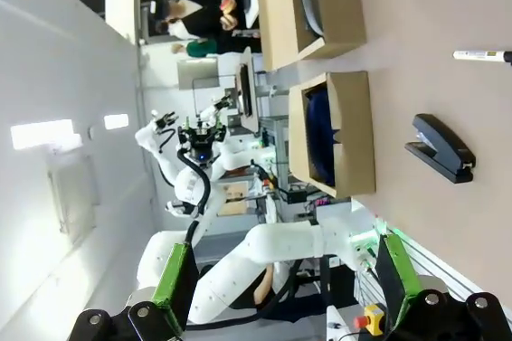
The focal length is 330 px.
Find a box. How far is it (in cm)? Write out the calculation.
Position in the image: (349, 93)
Endpoints: (328, 73), (333, 195)
Apparent size = sqrt((333 - 328)**2 + (195 - 73)**2) = 122 px
Physical size ~ 24.1 cm
Distance from the camera = focal length * physical size / apparent size = 330 * 24.1 / 122 = 65.2 cm
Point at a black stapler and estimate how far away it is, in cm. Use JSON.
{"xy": [441, 149], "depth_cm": 37.4}
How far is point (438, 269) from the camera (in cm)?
64.1
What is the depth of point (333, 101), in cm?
60.0
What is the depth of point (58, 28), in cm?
241.9
